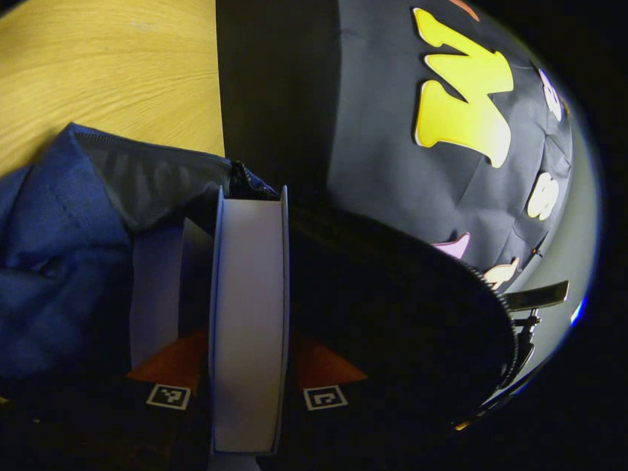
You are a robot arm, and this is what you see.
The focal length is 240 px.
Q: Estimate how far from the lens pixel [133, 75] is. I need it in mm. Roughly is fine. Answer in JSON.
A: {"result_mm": 87}
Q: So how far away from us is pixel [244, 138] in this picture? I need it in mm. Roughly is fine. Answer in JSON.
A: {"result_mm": 330}
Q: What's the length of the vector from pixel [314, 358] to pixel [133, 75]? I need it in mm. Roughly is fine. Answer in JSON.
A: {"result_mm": 229}
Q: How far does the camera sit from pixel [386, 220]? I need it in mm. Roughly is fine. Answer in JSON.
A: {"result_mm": 500}
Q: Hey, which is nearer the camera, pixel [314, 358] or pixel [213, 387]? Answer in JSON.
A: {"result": "pixel [213, 387]"}
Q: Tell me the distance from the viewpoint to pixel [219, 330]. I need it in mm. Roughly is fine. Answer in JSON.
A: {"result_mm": 97}
